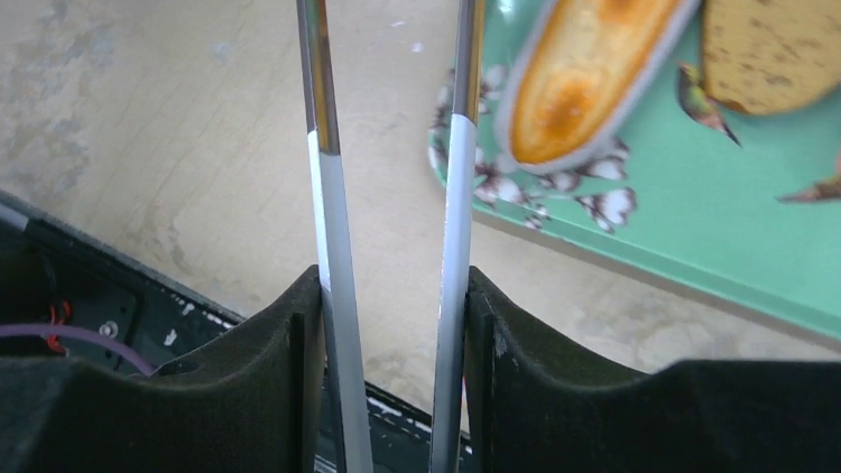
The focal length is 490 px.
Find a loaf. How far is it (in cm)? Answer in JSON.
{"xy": [620, 5], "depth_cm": 25.3}
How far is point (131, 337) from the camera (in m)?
0.385
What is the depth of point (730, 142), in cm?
28.3
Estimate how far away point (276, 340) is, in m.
0.089
